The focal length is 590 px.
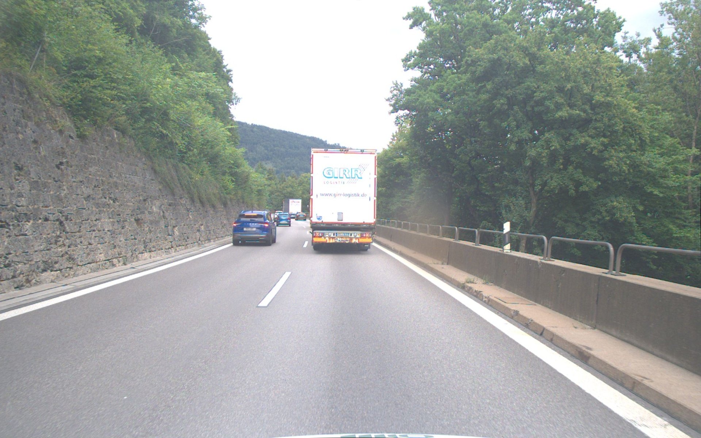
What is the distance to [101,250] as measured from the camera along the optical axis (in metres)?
15.0

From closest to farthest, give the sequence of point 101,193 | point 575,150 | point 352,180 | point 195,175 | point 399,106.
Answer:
1. point 101,193
2. point 352,180
3. point 575,150
4. point 195,175
5. point 399,106

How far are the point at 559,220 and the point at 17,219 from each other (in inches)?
811

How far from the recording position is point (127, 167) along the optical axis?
731 inches

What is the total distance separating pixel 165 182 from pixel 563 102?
629 inches

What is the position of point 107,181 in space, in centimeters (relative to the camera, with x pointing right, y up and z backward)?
(-698, 92, -1653)

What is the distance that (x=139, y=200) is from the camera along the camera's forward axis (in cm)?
1891

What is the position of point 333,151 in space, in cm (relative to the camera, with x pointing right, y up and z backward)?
(-84, 229, -2205)

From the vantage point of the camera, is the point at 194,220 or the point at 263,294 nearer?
the point at 263,294

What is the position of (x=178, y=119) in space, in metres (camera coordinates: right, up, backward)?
(-7.37, 3.79, -24.43)

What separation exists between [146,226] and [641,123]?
2305cm

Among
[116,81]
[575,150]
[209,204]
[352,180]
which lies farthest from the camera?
[209,204]

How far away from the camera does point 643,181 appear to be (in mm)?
26142

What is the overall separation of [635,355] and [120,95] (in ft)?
48.3

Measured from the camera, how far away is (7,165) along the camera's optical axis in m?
11.5

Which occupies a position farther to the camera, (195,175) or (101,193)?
(195,175)

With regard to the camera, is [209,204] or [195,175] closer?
[195,175]

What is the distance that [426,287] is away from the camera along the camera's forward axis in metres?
12.8

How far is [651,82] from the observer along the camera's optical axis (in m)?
31.8

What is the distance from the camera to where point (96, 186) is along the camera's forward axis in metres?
15.7

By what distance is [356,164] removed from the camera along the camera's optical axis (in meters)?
22.1

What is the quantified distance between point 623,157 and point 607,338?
19365 millimetres

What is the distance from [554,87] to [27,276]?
2009 cm
